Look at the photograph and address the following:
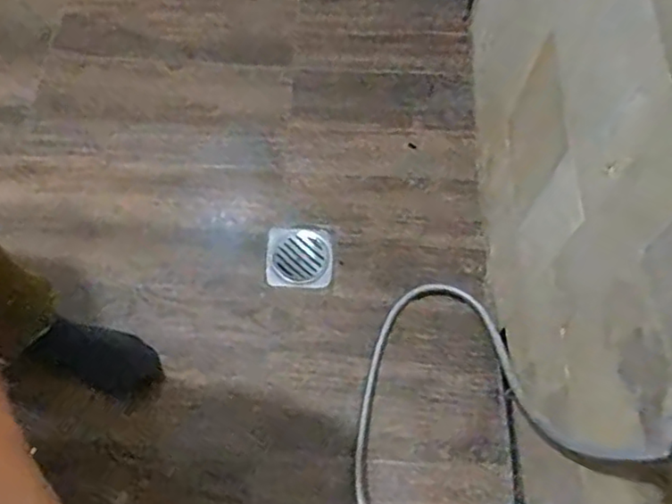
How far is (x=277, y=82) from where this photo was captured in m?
1.272

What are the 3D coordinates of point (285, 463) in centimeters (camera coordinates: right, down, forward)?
(-7.4, 30.7, 91.2)

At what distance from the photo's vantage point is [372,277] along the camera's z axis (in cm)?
107.8

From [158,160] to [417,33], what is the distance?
641 millimetres

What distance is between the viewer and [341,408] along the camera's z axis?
3.050ft

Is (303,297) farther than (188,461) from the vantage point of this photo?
Yes

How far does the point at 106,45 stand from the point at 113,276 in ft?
1.814

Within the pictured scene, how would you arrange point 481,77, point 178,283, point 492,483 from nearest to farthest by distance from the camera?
1. point 492,483
2. point 178,283
3. point 481,77

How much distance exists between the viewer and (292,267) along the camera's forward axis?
3.534ft

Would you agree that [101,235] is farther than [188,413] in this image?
Yes

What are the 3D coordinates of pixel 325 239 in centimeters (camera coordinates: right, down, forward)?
(-1.9, -2.1, 110.5)

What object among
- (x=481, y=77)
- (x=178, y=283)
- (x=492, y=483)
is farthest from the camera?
(x=481, y=77)

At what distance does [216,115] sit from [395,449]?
71.8cm

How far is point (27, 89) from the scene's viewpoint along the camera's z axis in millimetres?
1255

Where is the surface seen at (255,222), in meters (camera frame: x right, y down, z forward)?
(-0.141, -0.051, 1.104)

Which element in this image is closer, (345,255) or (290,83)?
(345,255)

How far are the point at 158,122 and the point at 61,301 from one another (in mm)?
415

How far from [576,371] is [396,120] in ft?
2.098

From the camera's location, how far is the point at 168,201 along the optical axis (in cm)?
111.1

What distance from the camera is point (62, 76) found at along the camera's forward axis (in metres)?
1.272

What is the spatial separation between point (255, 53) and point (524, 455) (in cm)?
91.8

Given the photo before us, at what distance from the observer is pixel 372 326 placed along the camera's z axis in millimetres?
1024

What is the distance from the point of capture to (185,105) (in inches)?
48.77
